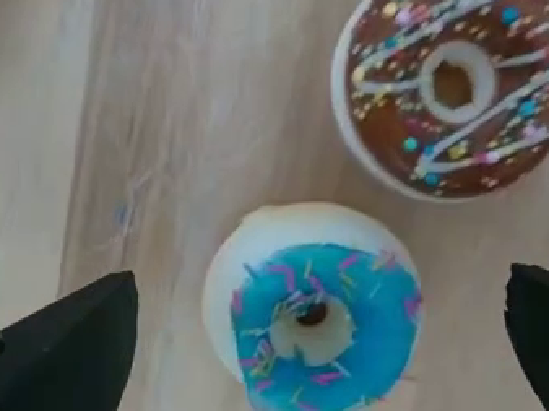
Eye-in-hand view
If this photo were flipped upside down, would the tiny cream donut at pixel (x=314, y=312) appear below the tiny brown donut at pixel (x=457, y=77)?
no
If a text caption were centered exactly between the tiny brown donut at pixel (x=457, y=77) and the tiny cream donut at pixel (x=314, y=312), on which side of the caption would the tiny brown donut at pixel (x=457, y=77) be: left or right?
right
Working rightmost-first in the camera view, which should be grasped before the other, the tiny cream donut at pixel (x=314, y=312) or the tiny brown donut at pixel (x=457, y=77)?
the tiny brown donut
